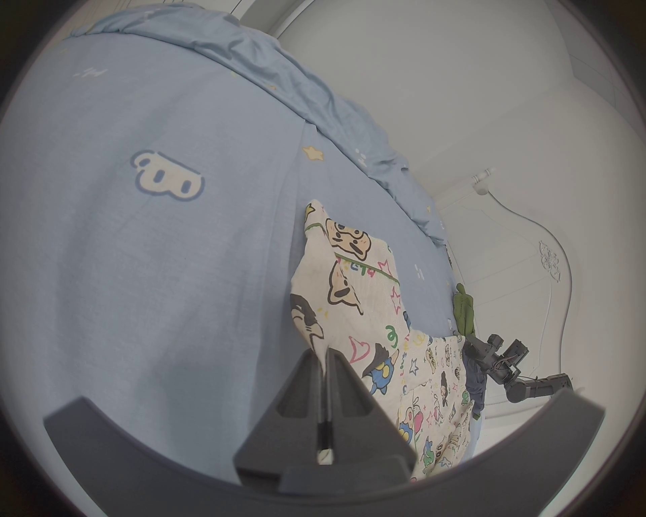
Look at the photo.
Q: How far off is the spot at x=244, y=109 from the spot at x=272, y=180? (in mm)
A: Straight line: 125 millimetres.
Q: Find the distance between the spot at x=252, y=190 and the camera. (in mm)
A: That's 126 millimetres.
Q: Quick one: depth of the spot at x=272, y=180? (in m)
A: Its depth is about 0.145 metres.
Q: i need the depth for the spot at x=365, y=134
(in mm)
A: 351 millimetres from the camera.
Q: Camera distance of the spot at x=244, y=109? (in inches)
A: 6.4 inches.
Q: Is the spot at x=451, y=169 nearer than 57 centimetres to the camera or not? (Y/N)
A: N
